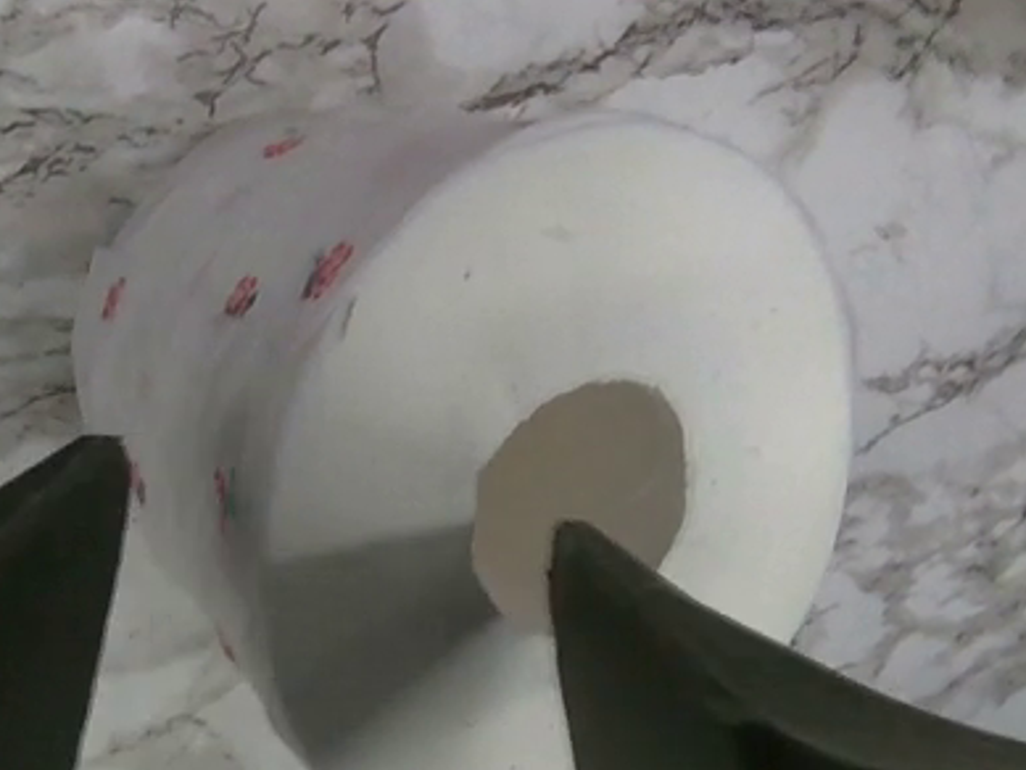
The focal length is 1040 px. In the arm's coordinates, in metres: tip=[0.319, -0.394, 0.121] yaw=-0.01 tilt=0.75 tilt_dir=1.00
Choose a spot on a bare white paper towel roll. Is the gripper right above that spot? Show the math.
Bare white paper towel roll: at (389, 344)
Where the gripper would land: (324, 546)
Gap right in the picture ≈ 0.002 m
Gap up in the picture ≈ 0.032 m
Picture right, in the arm's axes = (cos(yaw), sin(yaw)) = (cos(-0.01), sin(-0.01)) = (1.000, -0.010)
Picture up, in the arm's axes = (-sin(yaw), cos(yaw)) = (0.010, 1.000)
Move = gap right * picture right + gap up * picture up = 0.002 * (1.000, -0.010) + 0.032 * (0.010, 1.000) = (0.002, 0.032) m
Goal = tip + move = (0.319, -0.394) + (0.002, 0.032) = (0.321, -0.362) m
Length of the move = sqrt(0.002^2 + 0.032^2) = 0.032 m
Lined up (within 0.02 m)? 0.032 >= 0.02, so no
